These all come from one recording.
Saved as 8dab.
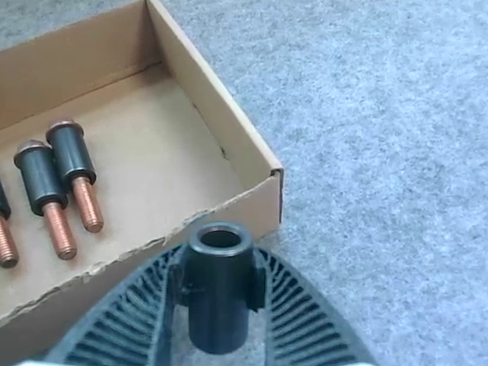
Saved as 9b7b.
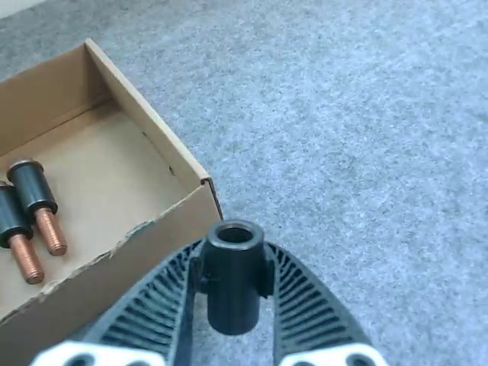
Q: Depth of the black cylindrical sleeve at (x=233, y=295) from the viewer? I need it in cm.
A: 11.8 cm
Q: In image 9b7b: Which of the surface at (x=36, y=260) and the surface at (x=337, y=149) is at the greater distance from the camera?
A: the surface at (x=337, y=149)
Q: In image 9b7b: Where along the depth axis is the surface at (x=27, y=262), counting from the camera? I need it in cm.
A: 18.9 cm
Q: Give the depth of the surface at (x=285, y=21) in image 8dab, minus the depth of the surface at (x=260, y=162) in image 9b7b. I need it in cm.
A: 6.5 cm
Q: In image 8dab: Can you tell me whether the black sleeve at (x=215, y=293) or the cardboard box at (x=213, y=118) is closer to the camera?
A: the black sleeve
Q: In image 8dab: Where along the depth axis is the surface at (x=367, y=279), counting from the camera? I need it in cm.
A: 18.5 cm
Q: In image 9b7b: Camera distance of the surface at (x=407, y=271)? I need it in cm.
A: 18.1 cm
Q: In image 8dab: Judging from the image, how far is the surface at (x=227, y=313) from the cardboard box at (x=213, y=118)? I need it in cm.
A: 12.3 cm
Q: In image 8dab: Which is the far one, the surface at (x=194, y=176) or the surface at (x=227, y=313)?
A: the surface at (x=194, y=176)
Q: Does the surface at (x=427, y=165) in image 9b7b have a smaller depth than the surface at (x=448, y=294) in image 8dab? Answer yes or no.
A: no
